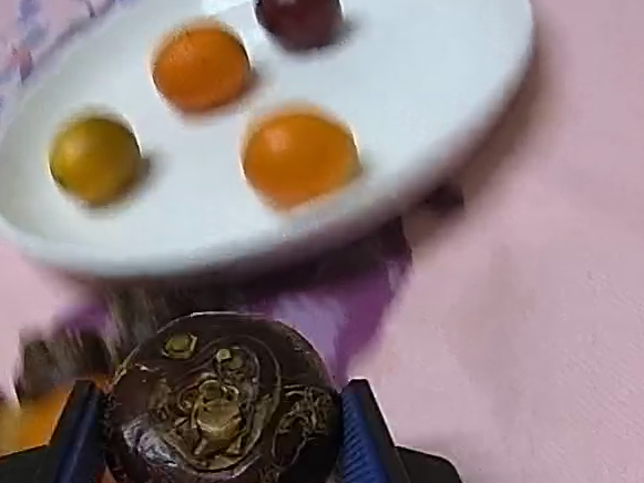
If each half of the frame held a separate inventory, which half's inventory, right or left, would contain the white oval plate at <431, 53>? Right
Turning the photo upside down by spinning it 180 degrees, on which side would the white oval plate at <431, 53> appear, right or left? Left
